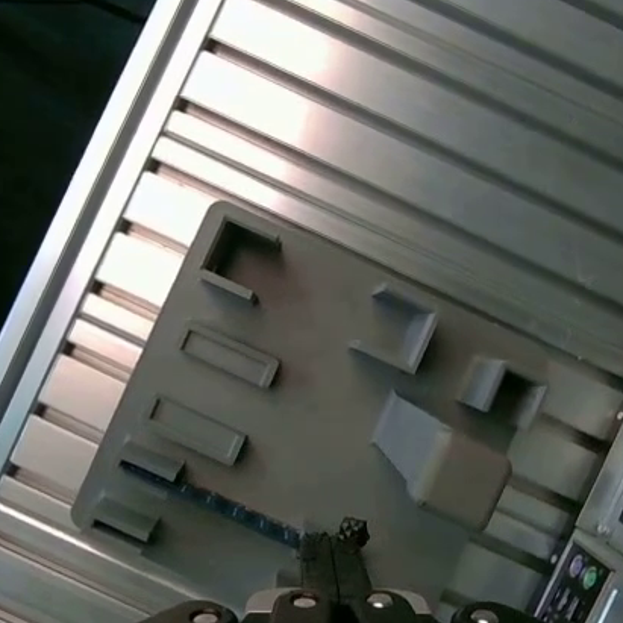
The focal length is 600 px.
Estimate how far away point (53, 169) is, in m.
1.161
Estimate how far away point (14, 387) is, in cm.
35.5
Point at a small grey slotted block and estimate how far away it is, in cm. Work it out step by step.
Position in the image: (453, 476)
Edge pixels: (415, 499), (454, 432)
Span in pixels = sqrt((454 - 415)**2 + (499 - 432)**2) = 78 px
Real span ~ 2.7 cm
Distance from the camera = focal length * real span / span in pixels = 600 * 2.7 / 78 = 20.8 cm
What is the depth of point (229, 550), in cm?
34.7
